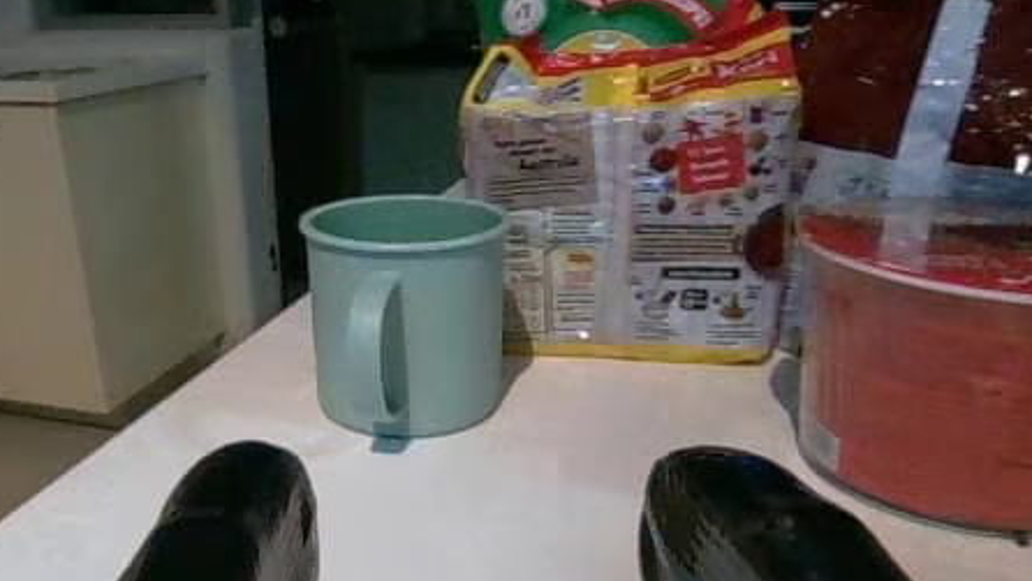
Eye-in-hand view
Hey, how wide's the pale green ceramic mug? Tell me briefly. About 73 mm.
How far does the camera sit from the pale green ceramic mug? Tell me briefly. Estimated at 336 mm.
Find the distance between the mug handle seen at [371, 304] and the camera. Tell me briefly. Close to 336 mm.
